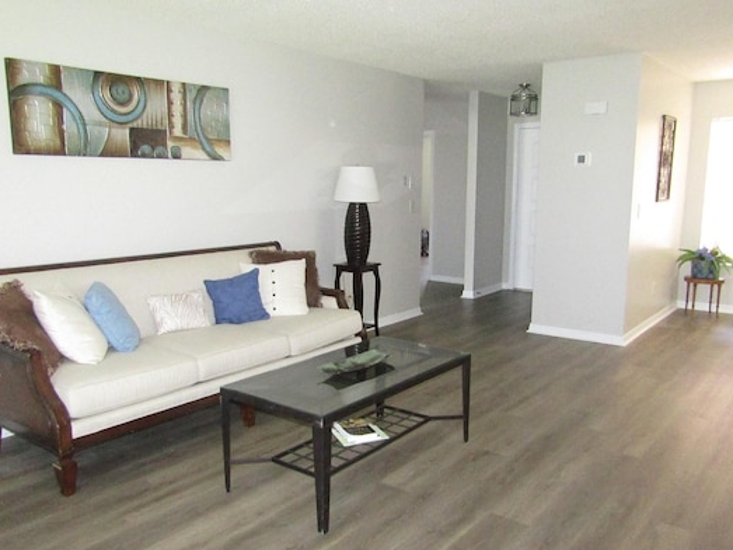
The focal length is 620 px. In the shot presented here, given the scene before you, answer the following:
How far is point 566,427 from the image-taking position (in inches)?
140

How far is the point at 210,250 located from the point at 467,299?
3885 millimetres

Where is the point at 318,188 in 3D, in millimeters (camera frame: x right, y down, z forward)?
(-397, -715, 5198)

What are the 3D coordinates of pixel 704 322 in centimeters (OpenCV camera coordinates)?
(342, 48, 631)

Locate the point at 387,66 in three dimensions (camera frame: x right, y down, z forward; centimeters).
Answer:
(18, -183, 553)

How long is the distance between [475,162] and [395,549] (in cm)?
551

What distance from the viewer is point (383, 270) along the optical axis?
6009 mm

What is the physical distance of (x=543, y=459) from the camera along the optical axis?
313cm

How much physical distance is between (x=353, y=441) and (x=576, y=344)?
3191 millimetres

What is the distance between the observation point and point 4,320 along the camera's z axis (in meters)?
2.85

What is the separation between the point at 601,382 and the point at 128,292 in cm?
321

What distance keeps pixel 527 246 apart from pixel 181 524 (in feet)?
20.9

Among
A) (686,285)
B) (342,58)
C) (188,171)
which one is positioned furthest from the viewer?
(686,285)

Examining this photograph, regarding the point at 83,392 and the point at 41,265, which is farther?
the point at 41,265

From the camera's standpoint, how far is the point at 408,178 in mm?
6227

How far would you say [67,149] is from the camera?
3.51m

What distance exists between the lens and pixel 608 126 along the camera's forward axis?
17.1ft

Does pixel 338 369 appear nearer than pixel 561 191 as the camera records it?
Yes

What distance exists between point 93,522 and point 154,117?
2457 millimetres

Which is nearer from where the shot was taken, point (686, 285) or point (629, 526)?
point (629, 526)

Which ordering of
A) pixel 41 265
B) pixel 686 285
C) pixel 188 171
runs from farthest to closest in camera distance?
pixel 686 285 → pixel 188 171 → pixel 41 265

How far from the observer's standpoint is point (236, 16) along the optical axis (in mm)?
3869

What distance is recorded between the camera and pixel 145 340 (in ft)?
11.5
